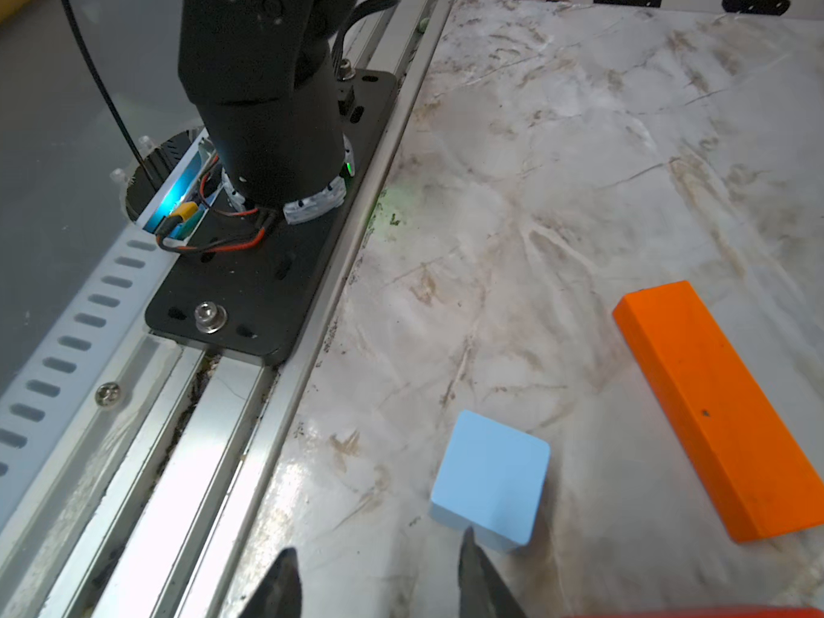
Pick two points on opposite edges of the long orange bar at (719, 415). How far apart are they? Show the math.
Real size ~ 3.3 cm
Opposite edges: (680, 441), (762, 389)
Size in the image = sqrt((762 - 680)**2 + (441 - 389)**2) = 97 px
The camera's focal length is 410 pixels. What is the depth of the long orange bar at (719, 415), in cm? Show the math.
Depth = focal length * real size / size in the image = 410 * 3.3 / 97 = 13.9 cm
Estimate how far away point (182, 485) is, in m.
0.158
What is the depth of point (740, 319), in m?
0.176
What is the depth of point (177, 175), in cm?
22.6
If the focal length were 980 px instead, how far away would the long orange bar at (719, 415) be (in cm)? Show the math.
Depth = focal length * real size / size in the image = 980 * 3.3 / 97 = 33.3 cm
